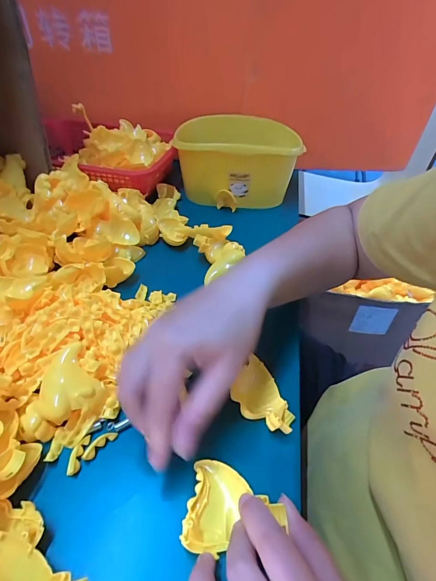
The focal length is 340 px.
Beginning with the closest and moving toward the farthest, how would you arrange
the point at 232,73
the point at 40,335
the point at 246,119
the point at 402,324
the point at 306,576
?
1. the point at 306,576
2. the point at 40,335
3. the point at 232,73
4. the point at 246,119
5. the point at 402,324

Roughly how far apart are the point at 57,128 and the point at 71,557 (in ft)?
2.301

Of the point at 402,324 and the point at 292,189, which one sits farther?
the point at 402,324

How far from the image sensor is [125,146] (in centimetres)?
54.4

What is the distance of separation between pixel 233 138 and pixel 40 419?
604 millimetres

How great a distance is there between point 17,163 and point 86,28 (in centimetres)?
30.4

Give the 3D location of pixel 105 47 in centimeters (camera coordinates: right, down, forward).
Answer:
(-19.6, -42.5, 58.8)

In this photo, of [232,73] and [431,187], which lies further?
[232,73]

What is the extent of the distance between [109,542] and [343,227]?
1.129ft

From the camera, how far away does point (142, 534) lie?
243mm

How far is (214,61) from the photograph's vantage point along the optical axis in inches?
20.04

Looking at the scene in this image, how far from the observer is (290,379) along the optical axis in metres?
0.324

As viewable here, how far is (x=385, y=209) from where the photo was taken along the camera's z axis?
0.326m

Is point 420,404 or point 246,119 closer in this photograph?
point 420,404

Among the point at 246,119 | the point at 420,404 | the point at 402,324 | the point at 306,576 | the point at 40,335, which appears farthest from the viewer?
the point at 402,324

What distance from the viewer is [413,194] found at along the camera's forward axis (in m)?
0.292

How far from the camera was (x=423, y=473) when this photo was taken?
0.688 ft

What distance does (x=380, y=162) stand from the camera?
72.0 centimetres

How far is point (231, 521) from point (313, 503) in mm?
110

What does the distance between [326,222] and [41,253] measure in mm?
329

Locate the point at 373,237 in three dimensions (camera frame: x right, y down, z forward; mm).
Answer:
(155, -53, 335)

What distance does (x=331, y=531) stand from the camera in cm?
27.0

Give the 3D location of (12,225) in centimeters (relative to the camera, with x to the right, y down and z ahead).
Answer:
(-25.3, -7.9, 41.4)
